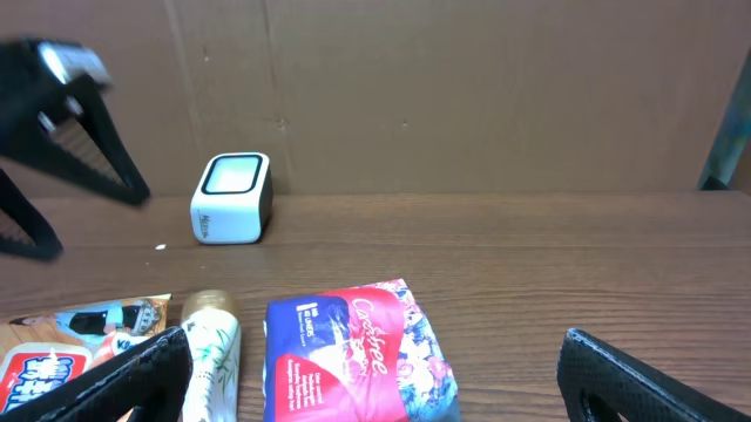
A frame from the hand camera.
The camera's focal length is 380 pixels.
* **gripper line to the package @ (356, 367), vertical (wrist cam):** Down 122 millimeters
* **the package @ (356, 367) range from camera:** 243 millimeters
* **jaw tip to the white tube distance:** 244 millimeters
